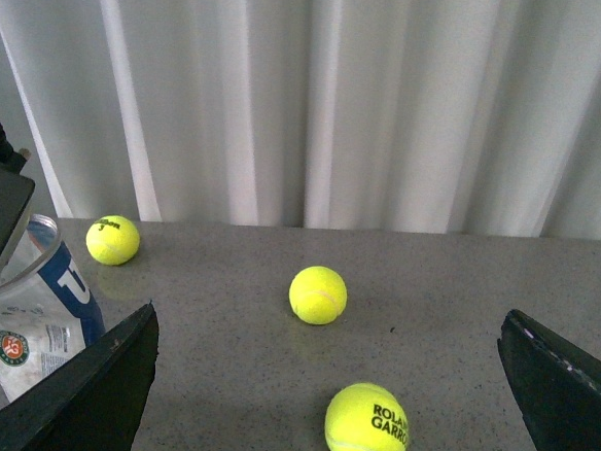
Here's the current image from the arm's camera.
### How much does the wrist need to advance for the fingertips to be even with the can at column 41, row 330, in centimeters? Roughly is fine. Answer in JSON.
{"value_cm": 12}

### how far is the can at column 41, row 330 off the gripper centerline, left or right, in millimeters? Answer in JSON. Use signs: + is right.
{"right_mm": -166}

